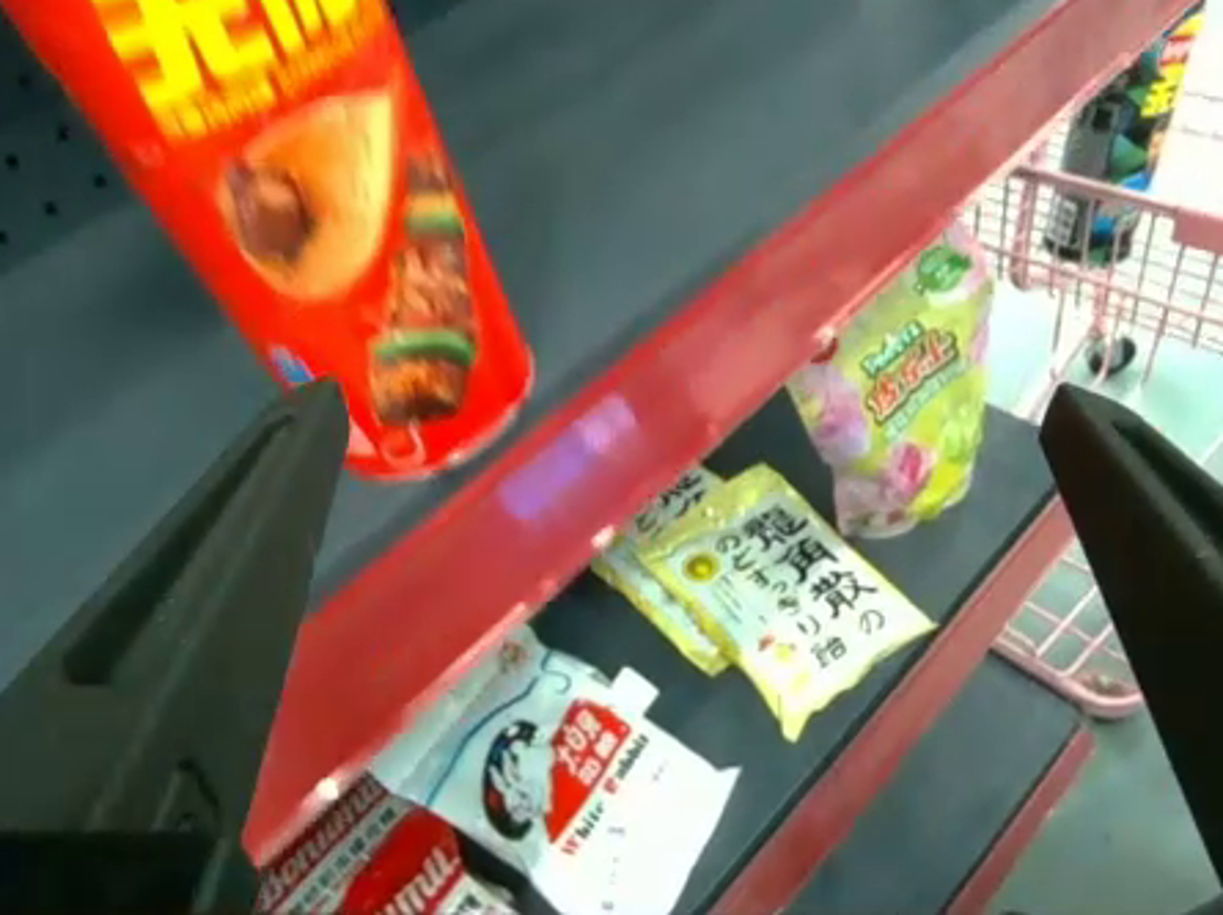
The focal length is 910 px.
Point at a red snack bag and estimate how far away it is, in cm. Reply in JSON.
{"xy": [215, 42], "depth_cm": 17.0}
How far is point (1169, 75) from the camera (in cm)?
62.5
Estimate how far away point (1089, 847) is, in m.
0.985
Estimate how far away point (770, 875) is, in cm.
57.7
